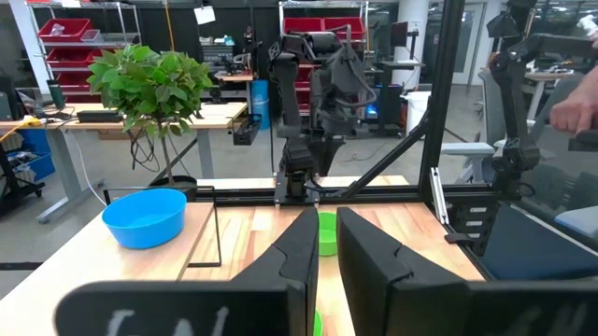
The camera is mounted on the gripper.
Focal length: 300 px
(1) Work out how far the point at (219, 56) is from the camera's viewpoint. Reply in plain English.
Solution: Roughly 4.83 m.
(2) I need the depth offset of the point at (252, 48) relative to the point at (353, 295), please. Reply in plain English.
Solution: Around 4.74 m deeper.
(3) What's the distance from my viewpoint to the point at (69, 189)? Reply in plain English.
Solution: 2.60 m from the camera.
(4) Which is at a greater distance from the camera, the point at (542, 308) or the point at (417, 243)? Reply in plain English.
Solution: The point at (417, 243) is further.
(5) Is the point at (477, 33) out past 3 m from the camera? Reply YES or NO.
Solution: YES.
